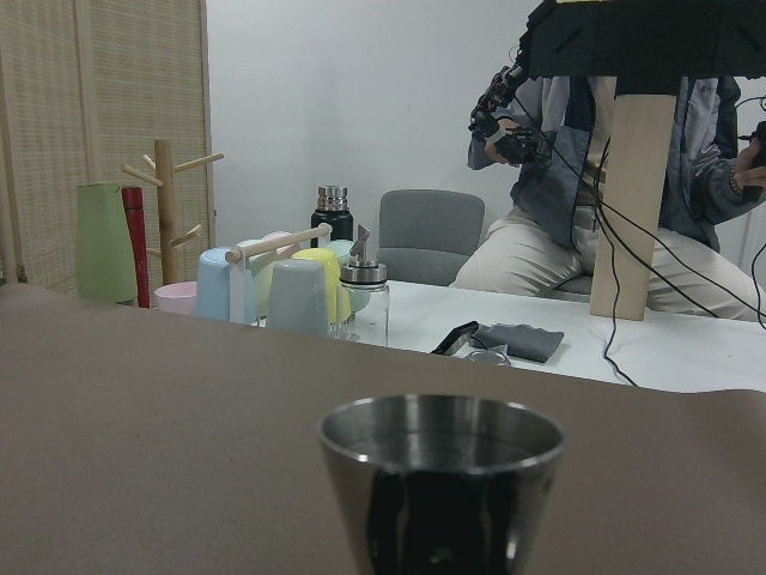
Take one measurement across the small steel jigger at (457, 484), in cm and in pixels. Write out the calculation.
True span ≈ 8.7 cm
Opposite edges: (335, 484), (551, 484)
Span in the image = 551 - 335 = 216 px
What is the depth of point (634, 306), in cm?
101.7
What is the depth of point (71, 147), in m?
1.420
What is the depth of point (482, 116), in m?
1.215
